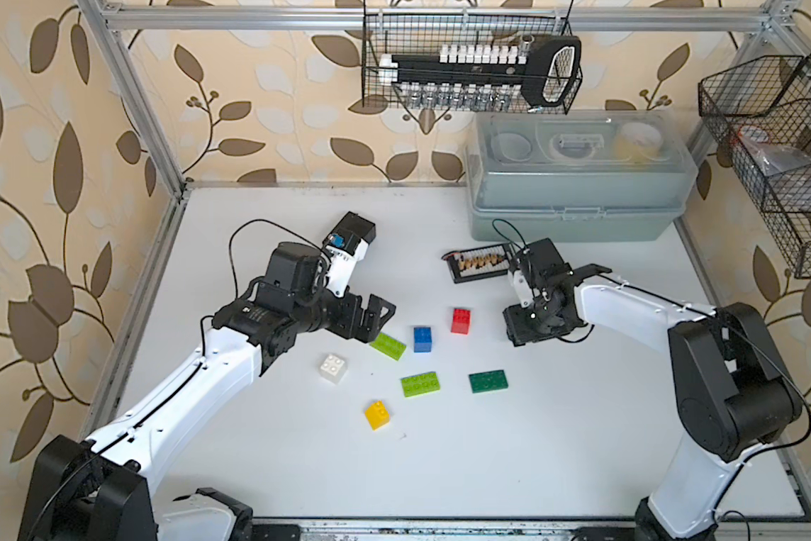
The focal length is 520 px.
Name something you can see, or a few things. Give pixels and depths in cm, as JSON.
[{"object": "yellow lego brick", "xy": [376, 410], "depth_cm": 86.9}, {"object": "white lego brick", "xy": [332, 368], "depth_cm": 90.4}, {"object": "lime lego brick", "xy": [420, 384], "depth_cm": 91.6}, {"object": "grey plastic toolbox", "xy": [532, 175], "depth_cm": 96.0}]
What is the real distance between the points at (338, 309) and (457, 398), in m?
0.314
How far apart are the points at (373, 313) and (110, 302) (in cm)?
56.0
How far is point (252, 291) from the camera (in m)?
0.651
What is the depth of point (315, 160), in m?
1.214
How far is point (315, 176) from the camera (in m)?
1.247
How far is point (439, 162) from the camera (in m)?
1.212
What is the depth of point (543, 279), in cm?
77.4
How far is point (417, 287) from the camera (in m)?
1.135
